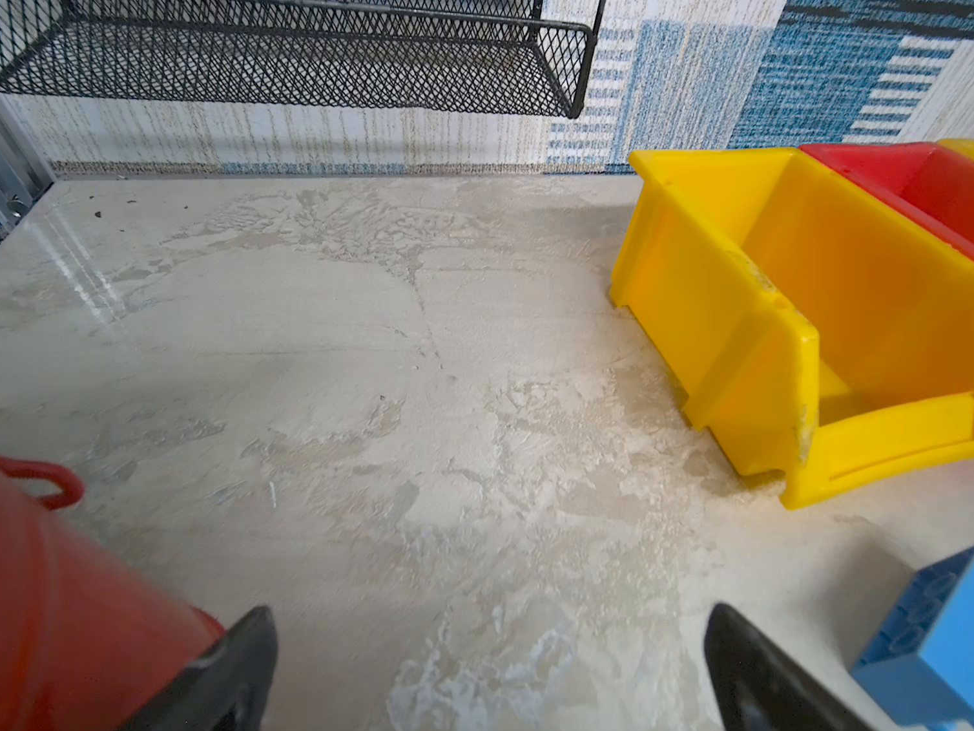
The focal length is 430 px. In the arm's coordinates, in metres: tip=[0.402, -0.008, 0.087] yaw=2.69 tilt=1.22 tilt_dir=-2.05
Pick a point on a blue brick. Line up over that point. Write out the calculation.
Blue brick: pixel (933, 669)
Where the gripper would land: (475, 687)
Gap right in the image ~ 0.148 m
Gap up in the image ~ 0.003 m
Image right, in the arm's axes = (cos(yaw), sin(yaw)) = (cos(2.69), sin(2.69)) = (-0.900, 0.436)
Image up, in the arm's axes = (-sin(yaw), cos(yaw)) = (-0.436, -0.900)
Move = gap right * image right + gap up * image up = 0.148 * (-0.900, 0.436) + 0.003 * (-0.436, -0.900) = (-0.135, 0.062) m
Goal = tip + move = (0.402, -0.008) + (-0.135, 0.062) = (0.267, 0.054) m
Distance to move = sqrt((-0.135)**2 + 0.062**2) = 0.149 m
Lined up before moving (within 0.02 m)? 0.149 >= 0.02, so no
